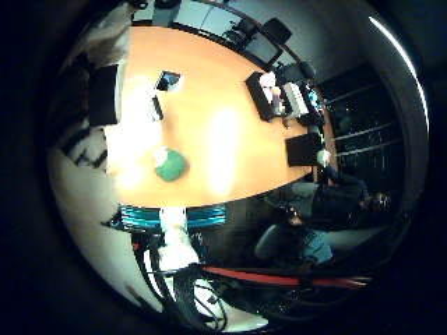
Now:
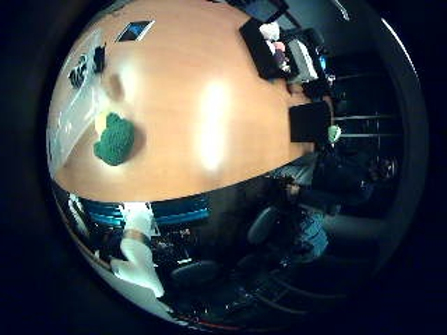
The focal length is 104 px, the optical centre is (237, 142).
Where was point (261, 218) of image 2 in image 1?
[268, 233]
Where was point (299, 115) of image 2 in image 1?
[292, 146]
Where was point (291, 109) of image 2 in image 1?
[287, 141]
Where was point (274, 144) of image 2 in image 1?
[273, 169]
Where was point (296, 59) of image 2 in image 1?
[289, 99]
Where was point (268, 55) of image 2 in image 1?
[266, 103]
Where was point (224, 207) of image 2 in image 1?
[232, 226]
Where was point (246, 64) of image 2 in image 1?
[251, 112]
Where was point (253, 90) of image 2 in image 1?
[256, 131]
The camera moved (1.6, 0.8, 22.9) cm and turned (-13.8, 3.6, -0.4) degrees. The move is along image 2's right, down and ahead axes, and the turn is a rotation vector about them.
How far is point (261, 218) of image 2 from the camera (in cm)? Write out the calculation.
Same point in image 1: (268, 233)
Lens distortion: too large to triangulate
Depth ~ 94.5 cm
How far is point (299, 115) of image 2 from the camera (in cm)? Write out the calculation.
Same point in image 1: (292, 146)
Lens distortion: too large to triangulate
Depth ~ 66.0 cm
